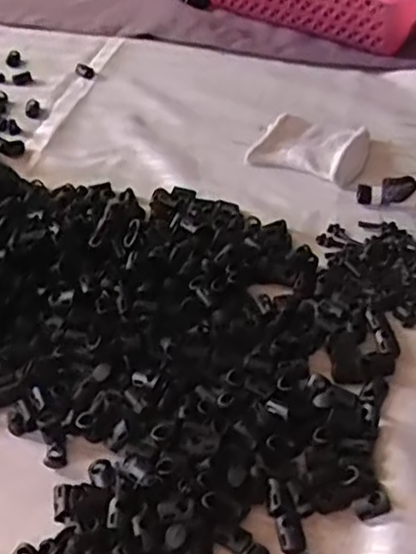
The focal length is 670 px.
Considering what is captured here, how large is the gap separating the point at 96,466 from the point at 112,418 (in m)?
0.030

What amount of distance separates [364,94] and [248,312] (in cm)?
28.7

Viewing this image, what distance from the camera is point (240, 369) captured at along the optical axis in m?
0.423

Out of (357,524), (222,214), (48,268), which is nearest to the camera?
(357,524)

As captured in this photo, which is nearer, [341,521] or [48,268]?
[341,521]

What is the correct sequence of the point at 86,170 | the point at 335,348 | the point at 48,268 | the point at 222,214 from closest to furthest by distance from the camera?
the point at 335,348 → the point at 48,268 → the point at 222,214 → the point at 86,170

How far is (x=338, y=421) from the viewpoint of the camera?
391 millimetres

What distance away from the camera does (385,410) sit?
39.6 cm

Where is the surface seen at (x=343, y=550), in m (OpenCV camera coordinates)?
(0.072, 0.146, 0.352)

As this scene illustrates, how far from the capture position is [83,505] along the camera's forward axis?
0.361 m

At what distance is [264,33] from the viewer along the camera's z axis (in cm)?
70.7

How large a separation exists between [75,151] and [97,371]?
256 millimetres

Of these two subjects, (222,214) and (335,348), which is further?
(222,214)

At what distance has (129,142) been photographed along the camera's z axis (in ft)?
1.991

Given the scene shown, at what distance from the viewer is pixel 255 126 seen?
0.610 meters

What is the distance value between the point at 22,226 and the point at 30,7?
43.9 centimetres

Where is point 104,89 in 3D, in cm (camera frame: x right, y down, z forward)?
(-10.5, -18.9, 67.7)

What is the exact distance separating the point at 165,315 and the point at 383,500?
18.3cm

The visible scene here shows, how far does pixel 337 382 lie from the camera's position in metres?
0.414

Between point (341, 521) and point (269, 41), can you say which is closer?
point (341, 521)

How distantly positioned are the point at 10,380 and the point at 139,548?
143mm

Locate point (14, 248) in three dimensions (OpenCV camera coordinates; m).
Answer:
(-0.137, -0.020, 0.474)

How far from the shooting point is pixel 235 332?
1.434 ft
